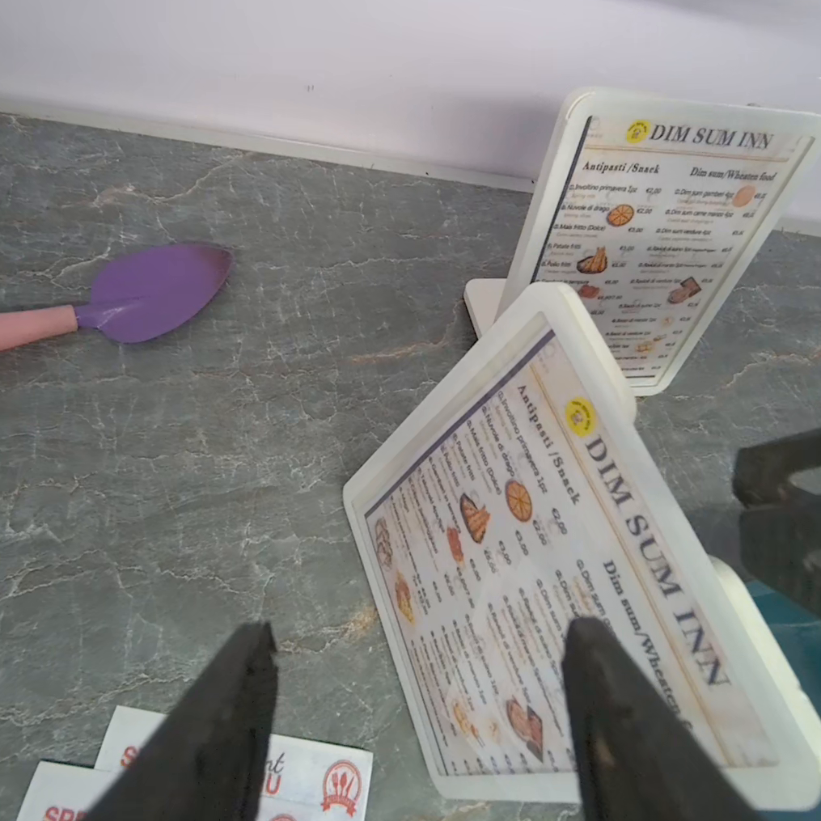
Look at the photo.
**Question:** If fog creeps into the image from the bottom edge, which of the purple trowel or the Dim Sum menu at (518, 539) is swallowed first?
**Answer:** the Dim Sum menu

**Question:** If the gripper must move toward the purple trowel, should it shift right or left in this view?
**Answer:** left

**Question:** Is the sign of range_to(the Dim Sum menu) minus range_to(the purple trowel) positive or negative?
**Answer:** negative

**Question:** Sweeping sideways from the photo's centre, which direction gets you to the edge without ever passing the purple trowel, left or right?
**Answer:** right

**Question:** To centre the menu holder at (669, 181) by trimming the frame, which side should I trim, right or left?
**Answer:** left

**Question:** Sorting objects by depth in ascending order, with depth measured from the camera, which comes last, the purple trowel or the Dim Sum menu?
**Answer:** the purple trowel

